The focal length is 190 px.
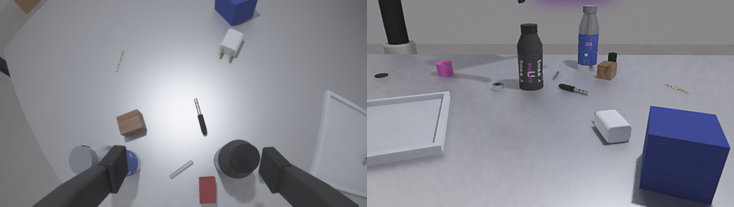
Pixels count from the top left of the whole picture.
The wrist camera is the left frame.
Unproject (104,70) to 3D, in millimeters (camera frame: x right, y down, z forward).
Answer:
(-160, -67, 354)

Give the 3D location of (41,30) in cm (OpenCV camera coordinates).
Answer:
(-43.5, -22.6, 43.0)

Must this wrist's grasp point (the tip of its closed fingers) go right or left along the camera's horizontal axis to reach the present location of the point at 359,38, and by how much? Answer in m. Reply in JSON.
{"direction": "right", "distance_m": 0.475}

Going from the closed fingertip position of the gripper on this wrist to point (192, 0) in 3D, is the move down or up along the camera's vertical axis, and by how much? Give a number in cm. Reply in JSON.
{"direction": "up", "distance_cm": 28.3}

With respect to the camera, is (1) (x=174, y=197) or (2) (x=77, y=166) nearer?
(2) (x=77, y=166)

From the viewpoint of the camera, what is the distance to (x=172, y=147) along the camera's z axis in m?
0.297

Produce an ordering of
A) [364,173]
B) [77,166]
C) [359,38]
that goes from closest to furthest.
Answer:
[77,166], [364,173], [359,38]

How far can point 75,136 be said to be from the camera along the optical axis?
1.038 feet

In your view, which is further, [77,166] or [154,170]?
[154,170]

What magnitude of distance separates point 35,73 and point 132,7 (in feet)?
0.986

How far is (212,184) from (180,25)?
309mm

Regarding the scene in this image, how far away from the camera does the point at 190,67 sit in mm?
339

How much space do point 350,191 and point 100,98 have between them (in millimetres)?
513

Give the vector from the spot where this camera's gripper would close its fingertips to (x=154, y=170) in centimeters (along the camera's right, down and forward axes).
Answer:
(-5.5, 6.5, 15.5)

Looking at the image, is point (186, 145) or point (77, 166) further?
point (186, 145)

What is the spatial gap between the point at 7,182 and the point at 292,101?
220.7 centimetres

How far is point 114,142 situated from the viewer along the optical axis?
1.008ft

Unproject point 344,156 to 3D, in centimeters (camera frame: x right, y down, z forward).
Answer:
(30.7, 10.1, 25.6)

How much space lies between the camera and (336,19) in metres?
0.357

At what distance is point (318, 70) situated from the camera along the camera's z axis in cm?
31.7

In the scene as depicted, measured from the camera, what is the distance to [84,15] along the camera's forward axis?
0.418 metres

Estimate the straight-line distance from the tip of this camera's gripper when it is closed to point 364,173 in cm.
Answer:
38.8

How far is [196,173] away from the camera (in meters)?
0.281

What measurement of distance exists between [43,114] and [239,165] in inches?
15.92

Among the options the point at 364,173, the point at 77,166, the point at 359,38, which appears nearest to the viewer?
the point at 77,166

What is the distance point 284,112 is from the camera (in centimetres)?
29.8

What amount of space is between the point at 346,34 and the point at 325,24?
0.070 m
